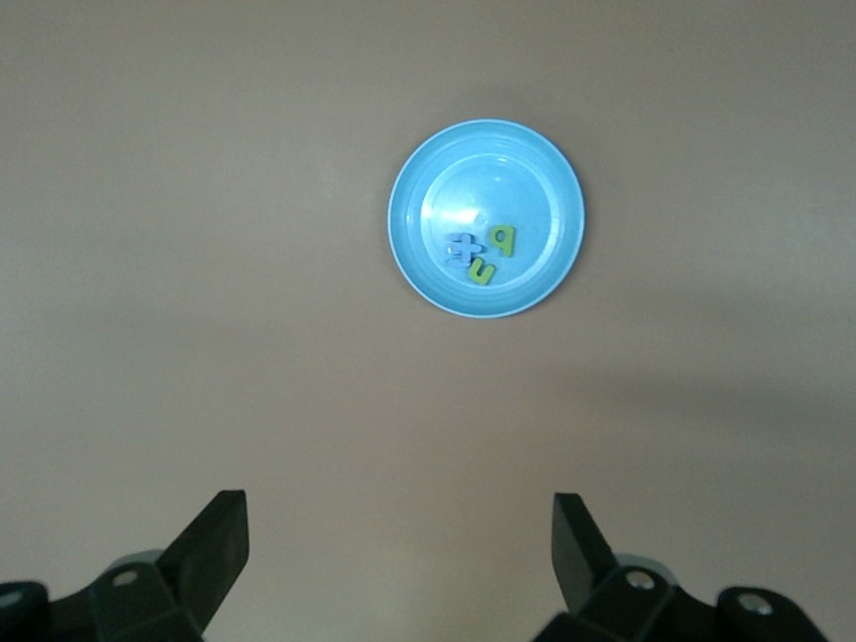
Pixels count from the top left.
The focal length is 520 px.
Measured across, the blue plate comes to 20.0 centimeters.
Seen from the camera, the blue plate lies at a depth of 52.8 centimeters.
